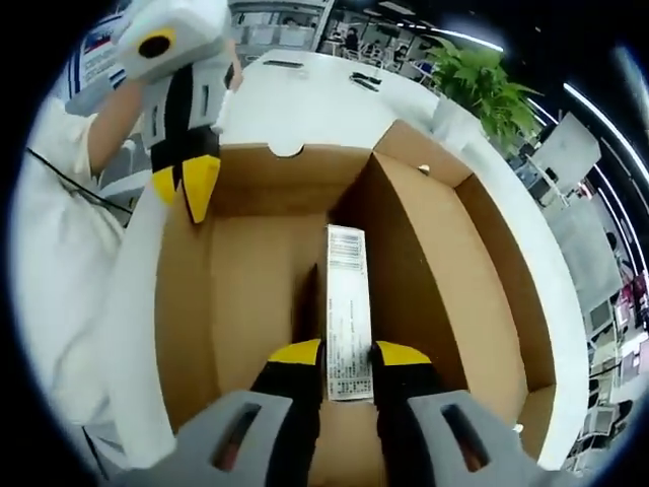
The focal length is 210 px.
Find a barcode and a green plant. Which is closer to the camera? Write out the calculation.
Barcode: at (346, 256), depth ≈ 14.2 cm
Green plant: at (464, 88), depth ≈ 35.4 cm
Comparison: 14.2 < 35.4
Closer: barcode
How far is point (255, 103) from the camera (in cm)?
34.8
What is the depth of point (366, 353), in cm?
11.1
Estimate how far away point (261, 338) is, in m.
0.15
